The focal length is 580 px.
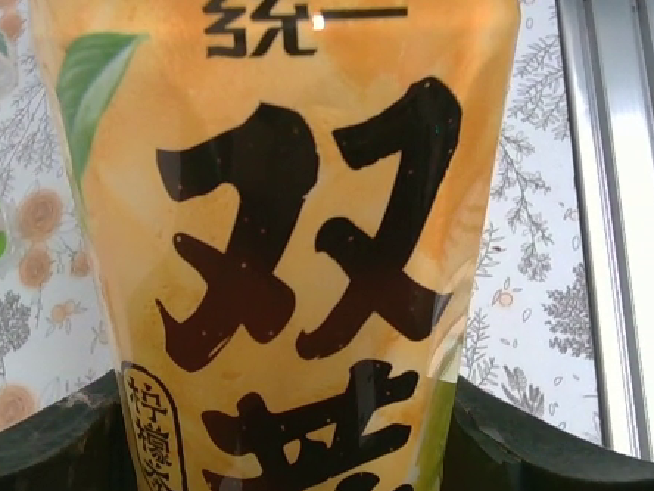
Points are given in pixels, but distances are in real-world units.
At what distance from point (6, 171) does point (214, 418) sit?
0.448 meters

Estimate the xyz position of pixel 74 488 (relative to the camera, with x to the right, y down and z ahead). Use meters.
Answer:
(-0.034, 0.033, 0.073)

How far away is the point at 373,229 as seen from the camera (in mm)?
58

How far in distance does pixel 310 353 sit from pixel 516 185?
0.324 m

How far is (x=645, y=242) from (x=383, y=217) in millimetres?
331

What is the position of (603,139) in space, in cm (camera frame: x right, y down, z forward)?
(16.4, -6.3, 35.9)

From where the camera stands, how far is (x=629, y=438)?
12.38 inches

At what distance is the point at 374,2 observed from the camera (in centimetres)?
5.0

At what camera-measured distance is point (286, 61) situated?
5.0 centimetres

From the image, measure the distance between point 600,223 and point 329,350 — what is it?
326 mm

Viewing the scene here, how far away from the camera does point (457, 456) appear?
91 millimetres

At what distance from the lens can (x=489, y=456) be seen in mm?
80

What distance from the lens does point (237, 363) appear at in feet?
0.206

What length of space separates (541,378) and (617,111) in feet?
0.547

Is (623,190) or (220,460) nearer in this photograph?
(220,460)

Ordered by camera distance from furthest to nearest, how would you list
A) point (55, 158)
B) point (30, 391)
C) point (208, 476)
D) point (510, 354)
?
point (55, 158)
point (30, 391)
point (510, 354)
point (208, 476)

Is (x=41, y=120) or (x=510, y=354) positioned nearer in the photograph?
(x=510, y=354)

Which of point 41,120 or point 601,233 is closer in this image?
point 601,233

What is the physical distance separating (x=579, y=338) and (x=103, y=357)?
0.986 ft

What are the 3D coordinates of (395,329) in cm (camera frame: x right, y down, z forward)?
(0.7, 0.9, 6.4)

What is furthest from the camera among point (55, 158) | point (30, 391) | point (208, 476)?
point (55, 158)

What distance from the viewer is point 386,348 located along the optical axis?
0.064 meters

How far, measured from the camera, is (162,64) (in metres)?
0.052
